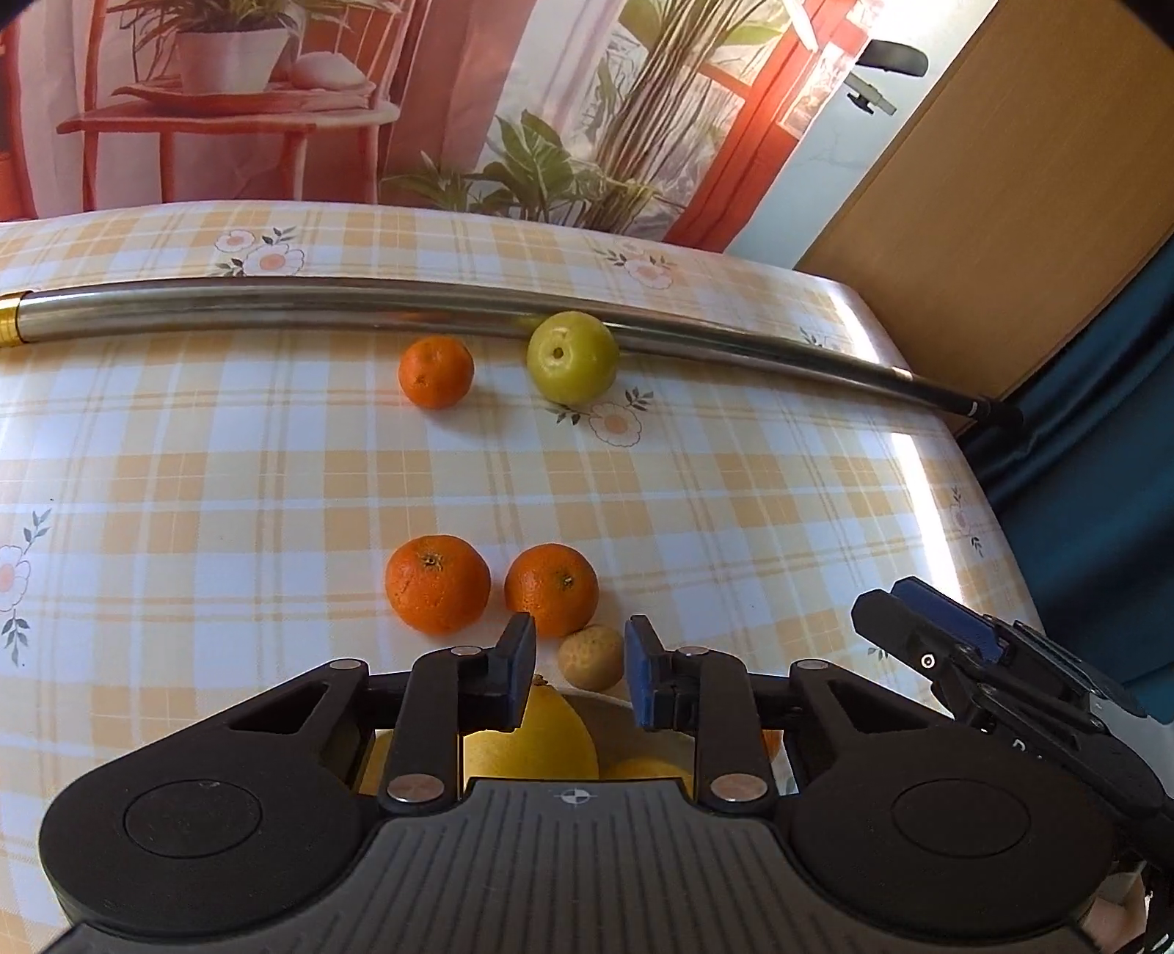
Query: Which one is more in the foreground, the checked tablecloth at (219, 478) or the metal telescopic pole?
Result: The nearer one is the checked tablecloth.
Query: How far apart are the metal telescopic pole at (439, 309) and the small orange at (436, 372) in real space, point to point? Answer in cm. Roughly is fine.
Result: Around 5cm.
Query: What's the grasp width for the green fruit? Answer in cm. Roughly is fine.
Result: Maybe 5cm.
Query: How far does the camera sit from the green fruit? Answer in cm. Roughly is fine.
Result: 26cm or so.
